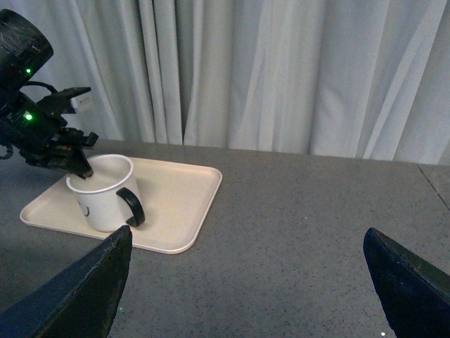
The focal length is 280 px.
Prompt: Along the approach direction, how far must the gripper still advance to reach the mug located at [108, 197]?
Response: 24.5 cm

Prompt: The mug located at [108, 197], left or right of the fingertips, and how much?
Response: 17.2 cm to the left

